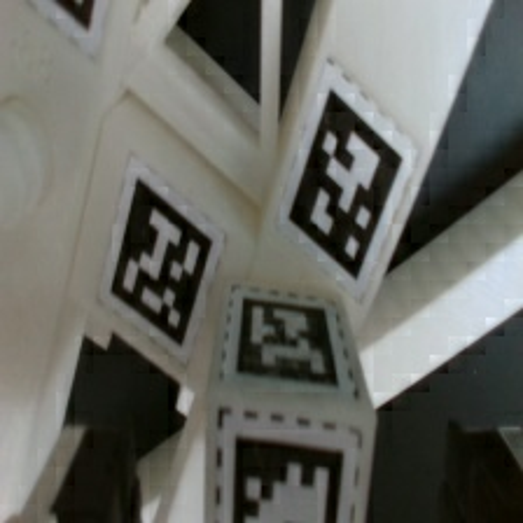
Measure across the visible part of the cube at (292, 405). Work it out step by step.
Real size ≈ 2.9 cm
Edge pixels: (208, 403), (369, 407)
Size in the image = √((369 - 208)² + (407 - 403)²) = 161 px
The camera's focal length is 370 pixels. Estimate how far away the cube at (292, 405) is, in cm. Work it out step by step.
Depth = focal length · real size / size in the image = 370 · 2.9 / 161 = 6.7 cm
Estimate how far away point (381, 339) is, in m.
0.181
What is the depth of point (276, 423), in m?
0.067
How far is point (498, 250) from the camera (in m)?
0.173
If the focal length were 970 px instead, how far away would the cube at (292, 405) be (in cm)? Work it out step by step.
Depth = focal length · real size / size in the image = 970 · 2.9 / 161 = 17.5 cm
